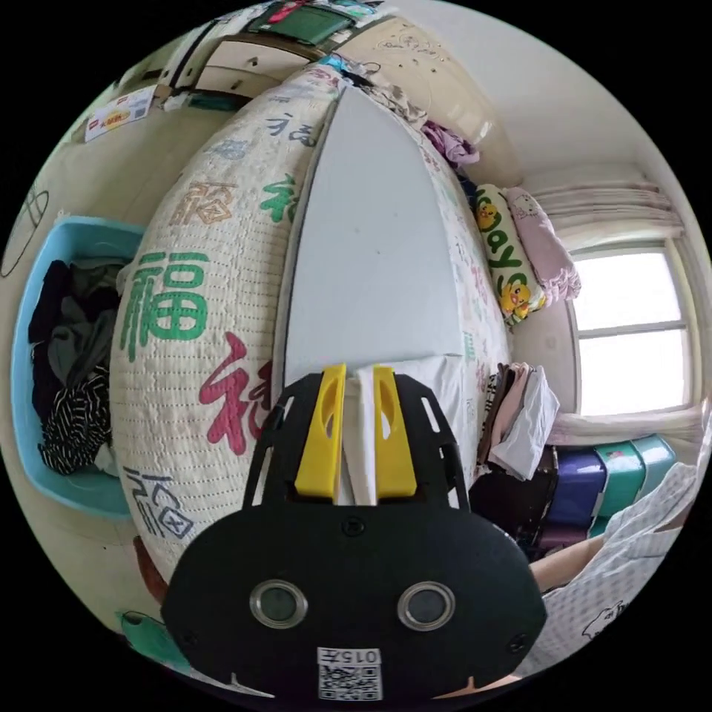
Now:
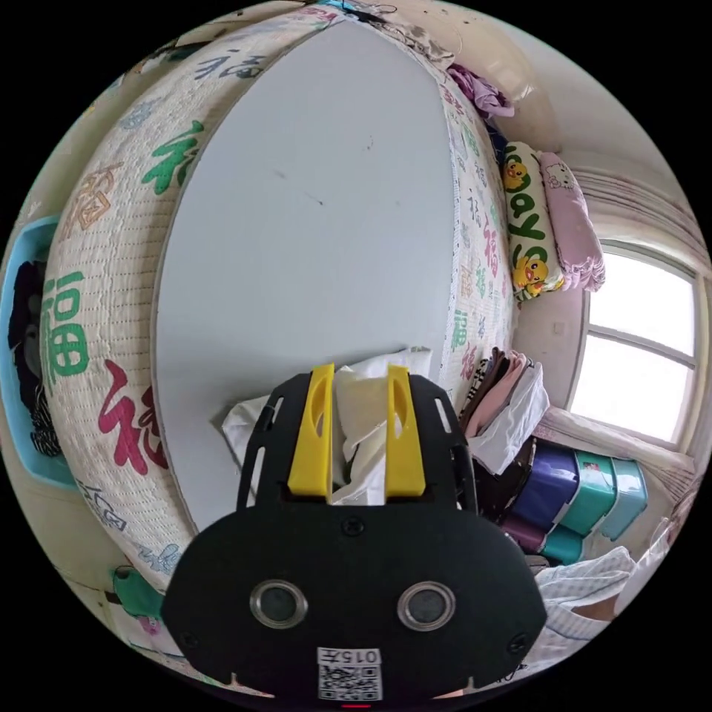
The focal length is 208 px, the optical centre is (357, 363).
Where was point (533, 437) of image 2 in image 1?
[552, 446]
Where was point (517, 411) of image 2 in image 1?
[532, 412]
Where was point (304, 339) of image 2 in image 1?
[382, 338]
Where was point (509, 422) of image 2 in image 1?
[528, 422]
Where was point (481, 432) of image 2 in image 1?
[505, 438]
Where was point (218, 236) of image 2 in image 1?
[328, 261]
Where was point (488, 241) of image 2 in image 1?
[476, 276]
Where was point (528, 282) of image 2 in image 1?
[515, 306]
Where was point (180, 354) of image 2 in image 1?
[307, 334]
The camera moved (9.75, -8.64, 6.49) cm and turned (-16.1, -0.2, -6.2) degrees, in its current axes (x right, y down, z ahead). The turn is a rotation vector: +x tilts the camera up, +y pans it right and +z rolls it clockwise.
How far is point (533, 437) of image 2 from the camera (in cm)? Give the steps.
Match in image 1: (552, 446)
Lens distortion: too large to triangulate
Depth ≈ 108.8 cm
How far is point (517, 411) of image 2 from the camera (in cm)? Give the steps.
Match in image 1: (532, 412)
Lens distortion: too large to triangulate
Depth ≈ 56.3 cm
